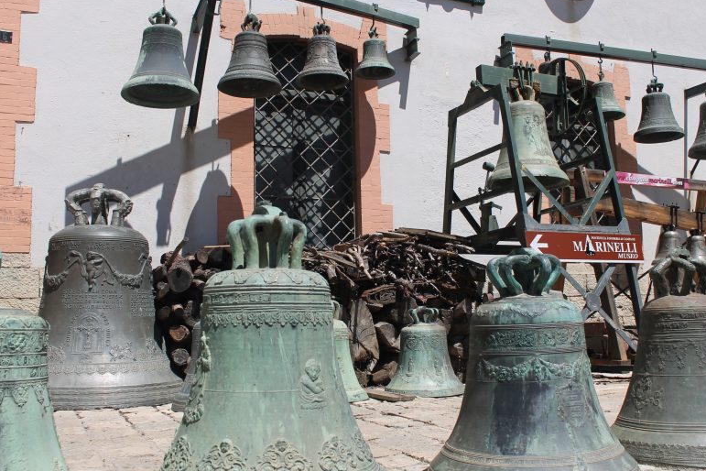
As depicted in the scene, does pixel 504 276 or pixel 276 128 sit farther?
pixel 276 128

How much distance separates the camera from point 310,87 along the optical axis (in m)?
7.30

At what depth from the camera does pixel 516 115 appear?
6.99m

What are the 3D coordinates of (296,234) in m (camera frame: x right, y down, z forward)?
(-0.20, -0.01, 2.58)

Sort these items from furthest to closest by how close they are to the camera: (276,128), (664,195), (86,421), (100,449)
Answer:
(664,195) → (276,128) → (86,421) → (100,449)

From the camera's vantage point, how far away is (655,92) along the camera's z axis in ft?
29.9

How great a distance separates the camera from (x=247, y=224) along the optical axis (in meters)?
2.53

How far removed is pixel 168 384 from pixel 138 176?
248 cm

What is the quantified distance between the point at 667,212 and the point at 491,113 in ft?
7.74

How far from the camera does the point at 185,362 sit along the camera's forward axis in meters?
6.21

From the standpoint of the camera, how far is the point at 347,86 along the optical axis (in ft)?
27.6

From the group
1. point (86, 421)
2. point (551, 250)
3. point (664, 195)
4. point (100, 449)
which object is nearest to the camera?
point (100, 449)

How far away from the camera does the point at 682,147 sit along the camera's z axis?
10.0m

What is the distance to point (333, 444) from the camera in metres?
2.41

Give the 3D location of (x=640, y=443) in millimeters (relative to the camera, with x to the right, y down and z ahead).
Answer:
(1342, 968, 3407)

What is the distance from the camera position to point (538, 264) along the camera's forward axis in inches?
119

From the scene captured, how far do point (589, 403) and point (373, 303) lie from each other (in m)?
3.70

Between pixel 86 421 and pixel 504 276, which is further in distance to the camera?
pixel 86 421

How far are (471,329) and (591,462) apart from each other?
0.70 m

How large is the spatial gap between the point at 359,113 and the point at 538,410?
5787mm

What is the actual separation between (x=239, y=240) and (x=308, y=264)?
3.95m

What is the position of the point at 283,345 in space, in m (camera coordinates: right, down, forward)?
(-0.23, 0.36, 2.44)

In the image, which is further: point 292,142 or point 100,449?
point 292,142
